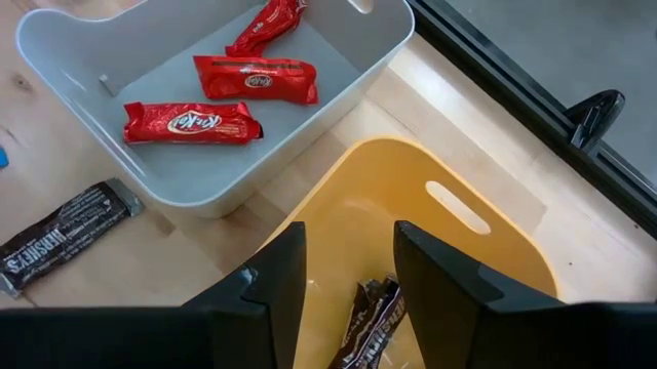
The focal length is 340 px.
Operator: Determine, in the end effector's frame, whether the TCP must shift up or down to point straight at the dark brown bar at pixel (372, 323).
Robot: Down
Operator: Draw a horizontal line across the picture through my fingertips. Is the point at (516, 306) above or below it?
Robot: Below
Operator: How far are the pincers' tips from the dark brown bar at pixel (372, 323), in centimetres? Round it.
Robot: Approximately 12 cm
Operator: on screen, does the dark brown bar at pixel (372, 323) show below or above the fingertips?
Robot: Below
